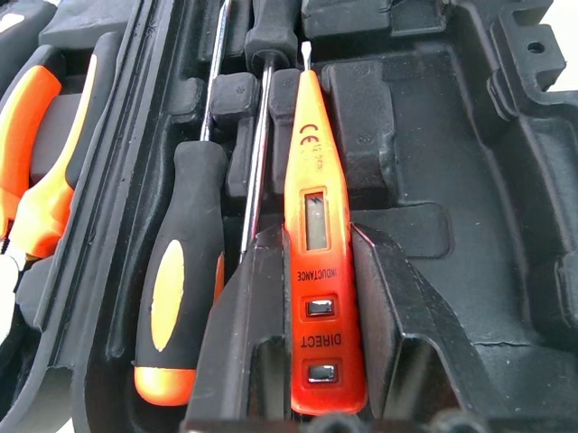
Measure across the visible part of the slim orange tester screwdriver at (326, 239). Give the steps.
Actual size ≈ 1.6 cm
Edges: (288, 241), (350, 239)
Size in the image = sqrt((350 - 288)^2 + (241 - 239)^2) = 62 px
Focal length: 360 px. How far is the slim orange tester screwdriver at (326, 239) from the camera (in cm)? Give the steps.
Distance from the camera = focal length * actual size / size in the image = 360 * 1.6 / 62 = 9.3 cm
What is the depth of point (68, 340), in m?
0.100
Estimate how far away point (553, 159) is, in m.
0.098
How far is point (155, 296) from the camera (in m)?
0.101
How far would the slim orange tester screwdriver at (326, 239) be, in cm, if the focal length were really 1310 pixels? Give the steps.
Distance from the camera = focal length * actual size / size in the image = 1310 * 1.6 / 62 = 33.8 cm
